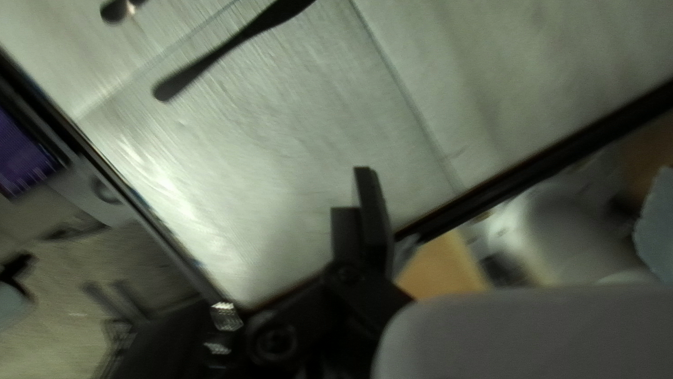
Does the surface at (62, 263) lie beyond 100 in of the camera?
no
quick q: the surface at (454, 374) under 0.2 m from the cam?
yes
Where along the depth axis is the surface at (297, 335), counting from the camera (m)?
0.099 m
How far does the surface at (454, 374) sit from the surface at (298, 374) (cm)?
3.8 cm
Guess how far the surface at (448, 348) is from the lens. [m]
0.076 m
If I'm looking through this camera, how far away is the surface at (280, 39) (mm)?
423 mm
